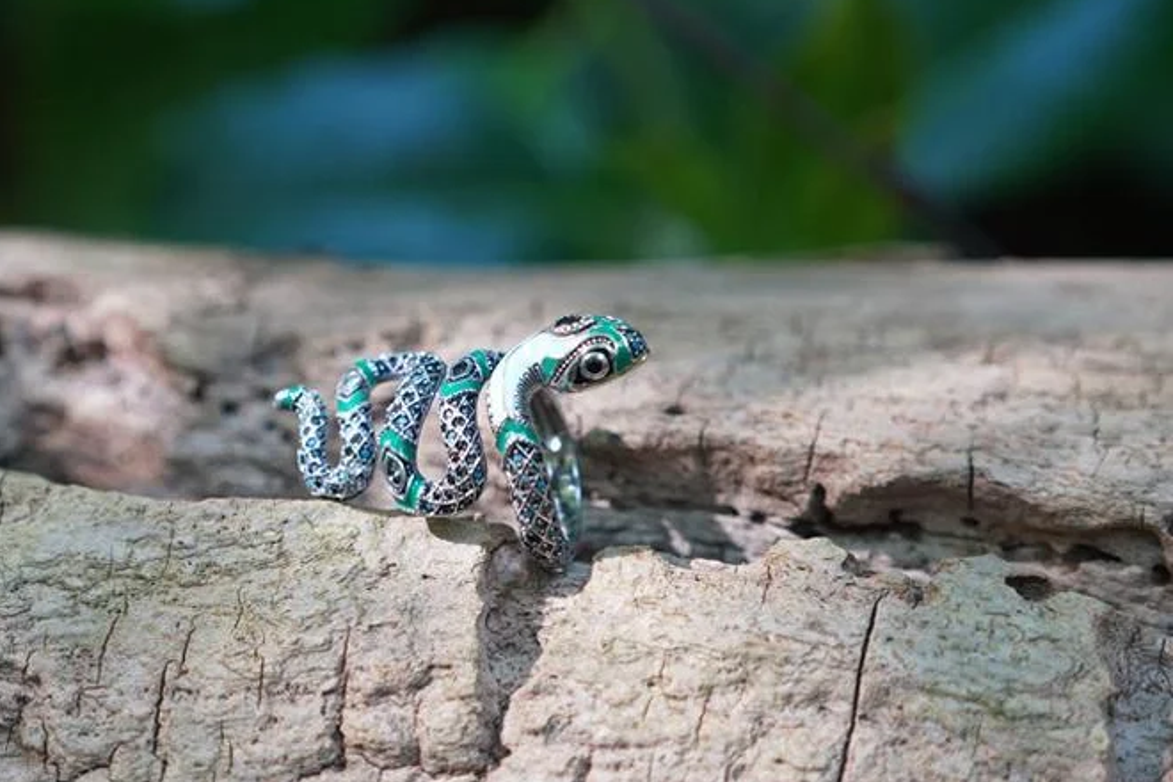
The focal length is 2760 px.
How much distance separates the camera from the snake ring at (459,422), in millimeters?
~281 millimeters
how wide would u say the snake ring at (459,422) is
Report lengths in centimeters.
~2 centimeters
